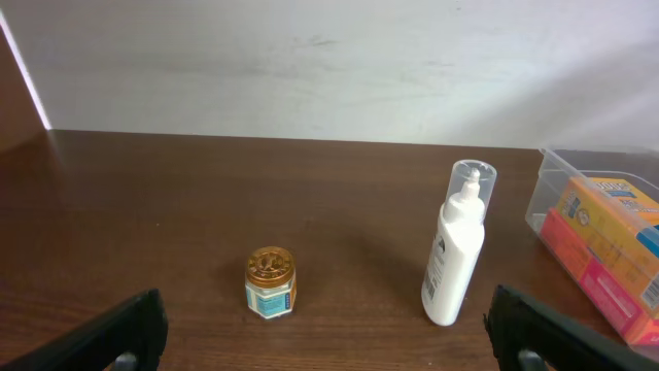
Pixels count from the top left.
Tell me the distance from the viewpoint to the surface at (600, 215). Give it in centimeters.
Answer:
It's roughly 30.5 centimeters from the lens.
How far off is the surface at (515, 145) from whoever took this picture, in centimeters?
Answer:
62.5 centimeters.
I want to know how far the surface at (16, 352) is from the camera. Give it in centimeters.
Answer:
Roughly 26.0 centimeters from the viewpoint.
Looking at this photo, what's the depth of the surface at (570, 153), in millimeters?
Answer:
It's 388 millimeters away.
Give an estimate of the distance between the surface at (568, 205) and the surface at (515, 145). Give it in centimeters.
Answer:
Approximately 31.2 centimeters.
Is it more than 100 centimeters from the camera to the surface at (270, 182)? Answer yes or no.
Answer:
No
